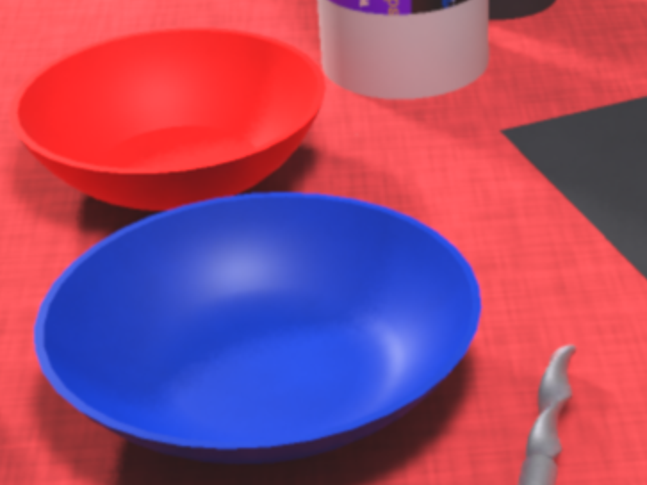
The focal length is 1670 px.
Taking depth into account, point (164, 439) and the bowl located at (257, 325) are 101 millimeters apart.
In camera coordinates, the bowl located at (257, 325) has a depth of 583 millimeters.
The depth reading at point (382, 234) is 589 millimeters.
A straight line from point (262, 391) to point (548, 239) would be 138 millimeters long.
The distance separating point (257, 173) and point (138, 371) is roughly 109 millimeters.
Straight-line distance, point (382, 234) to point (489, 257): 51 millimeters.
